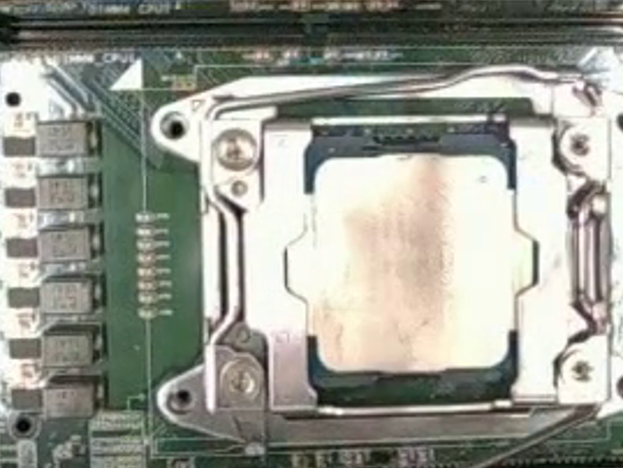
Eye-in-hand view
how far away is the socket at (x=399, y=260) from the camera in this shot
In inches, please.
7.3 inches.
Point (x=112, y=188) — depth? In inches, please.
7.4 inches.
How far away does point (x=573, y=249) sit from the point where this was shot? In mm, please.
189 millimetres.
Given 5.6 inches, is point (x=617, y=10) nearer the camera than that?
No.
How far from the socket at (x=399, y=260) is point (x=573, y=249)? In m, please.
0.037 metres.
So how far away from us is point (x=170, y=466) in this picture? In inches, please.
7.7 inches.
